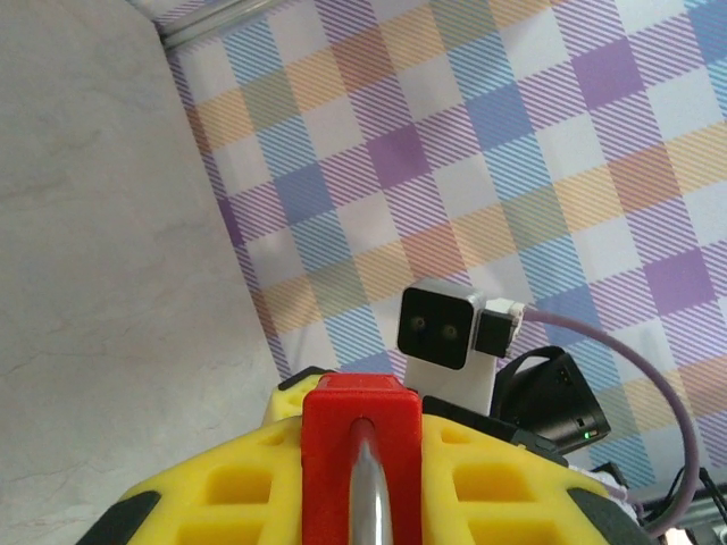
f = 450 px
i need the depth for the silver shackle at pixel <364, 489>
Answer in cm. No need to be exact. 6 cm
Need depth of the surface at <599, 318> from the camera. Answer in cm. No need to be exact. 73 cm
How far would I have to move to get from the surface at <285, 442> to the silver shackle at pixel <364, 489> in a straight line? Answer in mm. 20 mm
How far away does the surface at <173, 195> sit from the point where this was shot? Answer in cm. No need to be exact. 58 cm
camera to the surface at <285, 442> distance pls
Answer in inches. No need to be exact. 3 in
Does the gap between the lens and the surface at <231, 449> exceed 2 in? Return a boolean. True
